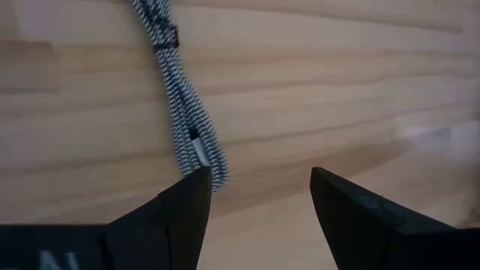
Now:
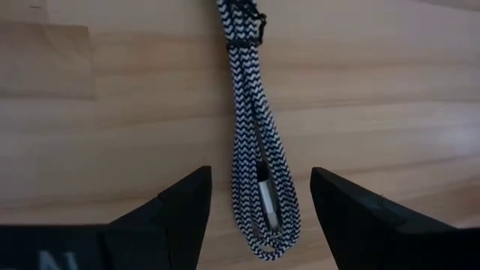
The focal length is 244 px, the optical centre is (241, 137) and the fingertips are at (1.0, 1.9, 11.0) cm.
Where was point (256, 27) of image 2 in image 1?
[173, 34]
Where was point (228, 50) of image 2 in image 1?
[155, 53]
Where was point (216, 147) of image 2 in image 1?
[157, 122]
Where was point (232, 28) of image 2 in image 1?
[155, 37]
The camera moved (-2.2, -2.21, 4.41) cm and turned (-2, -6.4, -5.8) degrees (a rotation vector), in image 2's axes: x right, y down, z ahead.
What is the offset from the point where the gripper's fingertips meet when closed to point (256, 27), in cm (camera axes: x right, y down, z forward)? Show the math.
Same point in image 1: (173, 34)
Lens distortion: small
With the camera's turn undone = (173, 34) rotated by (2, 6.4, 5.8) degrees = (212, 21)
Disparity in x = 212 - 256 = -44 px
Pixels from centre = 212 - 241 = -29 px
Depth = (focal length * move right - pixels from centre * move ahead) / disparity = (244 * (-2.2) - (-29) * 4.41) / (-44) = (-536.8 - (-127.89)) / (-44) = -408.91 / (-44) = 9.3 cm
Right of the camera = (x - centre x) * depth / focal length = (256 - 241) * 9.3 / 244 = 0.6 cm
Down from the camera = (y - centre y) * depth / focal length = (27 - 137) * 9.3 / 244 = -4.2 cm
Offset = (right, down, depth) - fingertips = (0.6, -4.2, 9.3) - (1.0, 1.9, 11.0) = (-0.4, -6.1, -1.7) cm
Would the fingertips close on that exact spot? no
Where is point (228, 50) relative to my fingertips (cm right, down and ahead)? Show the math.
Same point in image 1: (155, 53)
Lens distortion: small
With the camera's turn undone = (155, 53) rotated by (2, 6.4, 5.8) degrees = (193, 39)
Disparity in x = 193 - 228 = -35 px
Pixels from centre = 193 - 241 = -48 px
Depth = (focal length * move right - pixels from centre * move ahead) / disparity = (244 * (-2.2) - (-48) * 4.41) / (-35) = (-536.8 - (-211.68)) / (-35) = -325.12 / (-35) = 9.3 cm
Right of the camera = (x - centre x) * depth / focal length = (228 - 241) * 9.3 / 244 = -0.5 cm
Down from the camera = (y - centre y) * depth / focal length = (50 - 137) * 9.3 / 244 = -3.3 cm
Offset = (right, down, depth) - fingertips = (-0.5, -3.3, 9.3) - (1.0, 1.9, 11.0) = (-1.5, -5.2, -1.7) cm
Would the fingertips close on that exact spot? no
